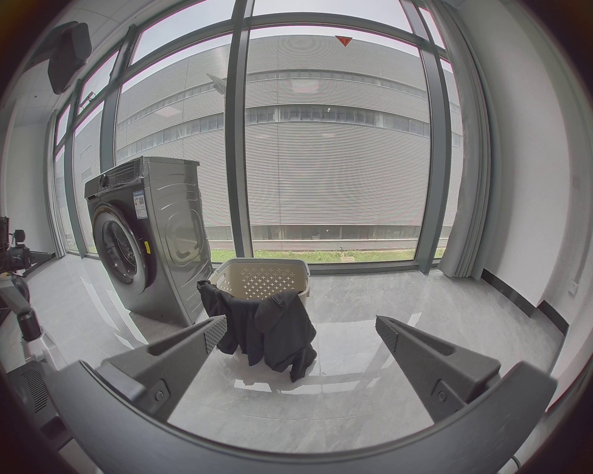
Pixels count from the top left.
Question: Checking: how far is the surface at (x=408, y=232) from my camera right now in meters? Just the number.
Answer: 1.186

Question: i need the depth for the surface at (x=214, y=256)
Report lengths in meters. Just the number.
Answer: 1.263

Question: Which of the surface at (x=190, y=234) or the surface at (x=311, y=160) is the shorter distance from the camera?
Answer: surface at (x=190, y=234)

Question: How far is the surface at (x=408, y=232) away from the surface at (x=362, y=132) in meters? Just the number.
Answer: 0.875

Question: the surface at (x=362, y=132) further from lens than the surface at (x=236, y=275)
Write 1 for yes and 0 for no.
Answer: 1

